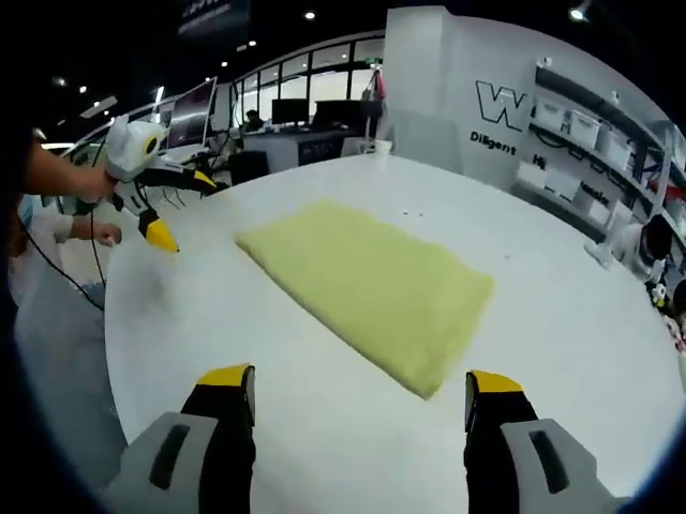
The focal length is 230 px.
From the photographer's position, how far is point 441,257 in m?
0.34

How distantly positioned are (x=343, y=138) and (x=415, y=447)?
8.440 feet

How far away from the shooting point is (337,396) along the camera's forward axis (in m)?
0.17

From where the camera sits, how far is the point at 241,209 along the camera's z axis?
453 mm

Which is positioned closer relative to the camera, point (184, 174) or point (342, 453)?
point (342, 453)

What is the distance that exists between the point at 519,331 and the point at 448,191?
52.1cm

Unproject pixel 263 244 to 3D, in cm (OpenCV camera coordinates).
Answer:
(-14.7, -3.7, 33.9)

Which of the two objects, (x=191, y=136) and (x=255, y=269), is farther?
(x=191, y=136)

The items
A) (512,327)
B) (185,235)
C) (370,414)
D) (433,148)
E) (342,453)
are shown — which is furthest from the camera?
(433,148)

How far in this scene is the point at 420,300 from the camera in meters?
0.27

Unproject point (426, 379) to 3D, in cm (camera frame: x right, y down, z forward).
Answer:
(6.4, 10.2, 18.4)

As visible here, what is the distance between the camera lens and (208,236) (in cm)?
36.4

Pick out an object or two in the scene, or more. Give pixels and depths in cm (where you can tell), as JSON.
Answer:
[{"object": "white cup", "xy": [377, 148], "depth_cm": 87.2}, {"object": "cable", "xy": [59, 268]}, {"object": "garment", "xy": [370, 284], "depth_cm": 28.4}]

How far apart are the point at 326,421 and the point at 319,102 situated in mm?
4169

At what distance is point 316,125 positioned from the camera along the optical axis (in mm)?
2262

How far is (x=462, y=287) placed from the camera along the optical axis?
28.9 centimetres

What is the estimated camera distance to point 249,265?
30.5cm

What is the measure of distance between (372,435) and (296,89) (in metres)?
5.20
